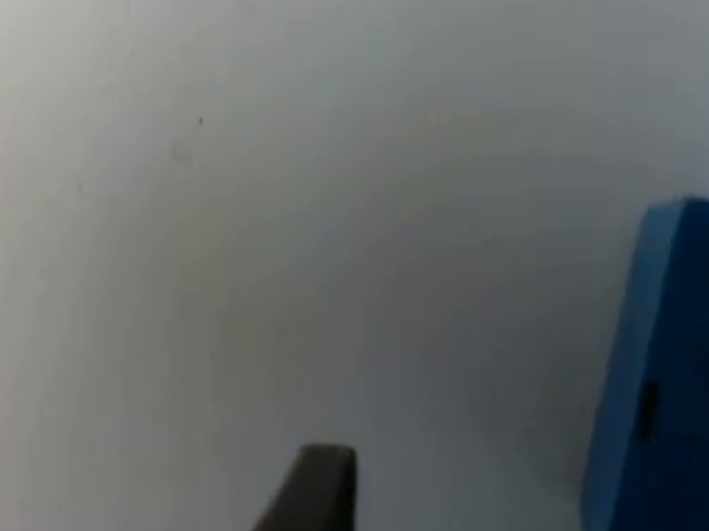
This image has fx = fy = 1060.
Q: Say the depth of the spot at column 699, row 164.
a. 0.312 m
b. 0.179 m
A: b
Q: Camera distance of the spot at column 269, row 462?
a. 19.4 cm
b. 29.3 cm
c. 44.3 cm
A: a
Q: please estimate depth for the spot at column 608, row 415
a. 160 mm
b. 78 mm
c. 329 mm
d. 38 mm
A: a
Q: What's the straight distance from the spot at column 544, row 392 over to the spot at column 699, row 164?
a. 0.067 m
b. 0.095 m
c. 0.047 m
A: c
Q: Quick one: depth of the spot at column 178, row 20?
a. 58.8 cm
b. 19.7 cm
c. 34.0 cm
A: b
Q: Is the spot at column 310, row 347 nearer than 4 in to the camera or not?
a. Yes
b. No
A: b
